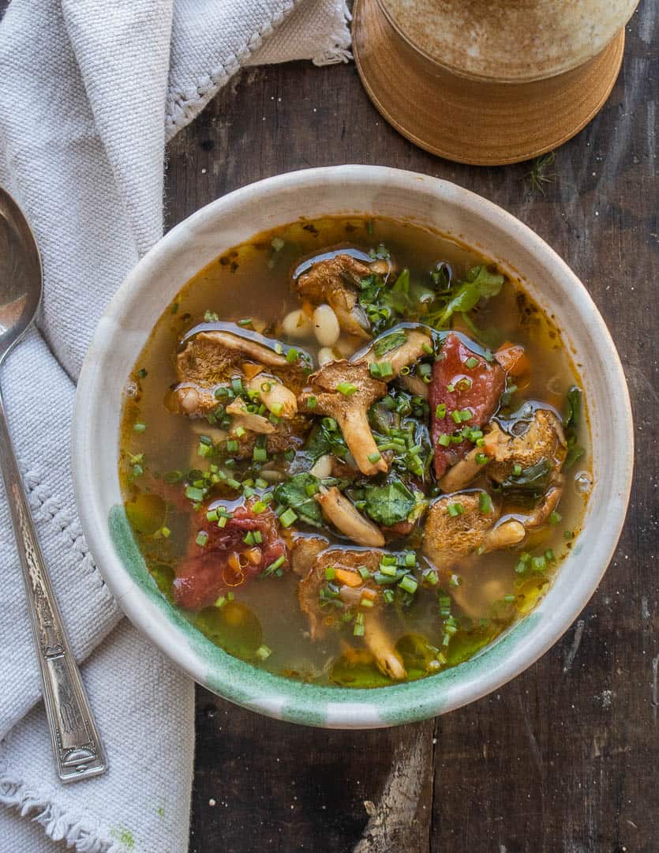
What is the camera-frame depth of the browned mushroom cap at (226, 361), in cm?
45.2
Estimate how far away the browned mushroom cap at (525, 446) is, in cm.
44.4
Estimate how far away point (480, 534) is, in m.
0.449
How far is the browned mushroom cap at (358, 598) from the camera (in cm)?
45.1
